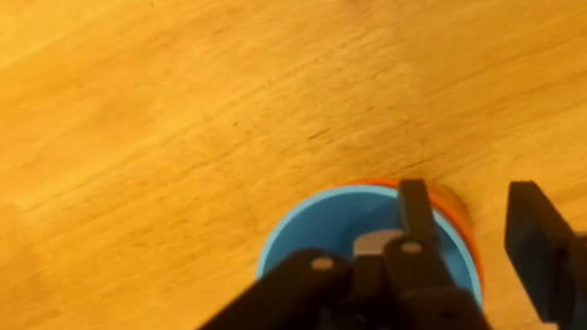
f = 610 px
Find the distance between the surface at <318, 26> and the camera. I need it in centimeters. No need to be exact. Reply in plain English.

It's about 32 centimeters away.

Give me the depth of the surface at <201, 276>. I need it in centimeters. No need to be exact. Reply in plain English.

35 centimeters, roughly.

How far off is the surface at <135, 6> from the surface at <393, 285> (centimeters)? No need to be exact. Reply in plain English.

Just about 29 centimeters.

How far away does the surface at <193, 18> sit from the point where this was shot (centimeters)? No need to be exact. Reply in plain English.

About 35 centimeters.

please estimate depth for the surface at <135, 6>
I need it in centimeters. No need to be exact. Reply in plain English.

About 36 centimeters from the camera.

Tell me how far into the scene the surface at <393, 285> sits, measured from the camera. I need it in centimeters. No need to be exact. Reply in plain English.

The depth is 11 centimeters.

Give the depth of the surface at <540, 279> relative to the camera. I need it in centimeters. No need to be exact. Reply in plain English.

Roughly 14 centimeters.

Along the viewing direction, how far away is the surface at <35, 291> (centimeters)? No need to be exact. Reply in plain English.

40 centimeters or so.

